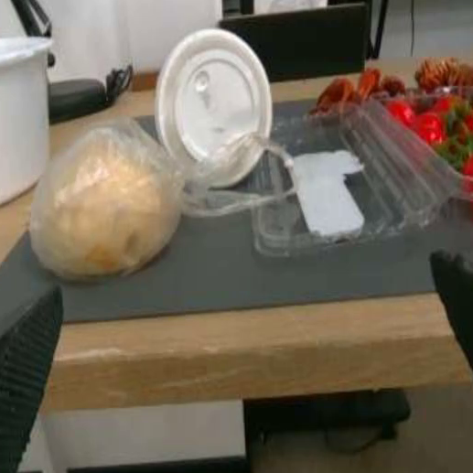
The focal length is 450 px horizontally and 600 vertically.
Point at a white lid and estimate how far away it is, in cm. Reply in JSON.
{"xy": [214, 90], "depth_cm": 33.0}
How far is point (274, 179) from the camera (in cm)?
33.4
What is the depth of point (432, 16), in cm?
259.8
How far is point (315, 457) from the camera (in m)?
1.123
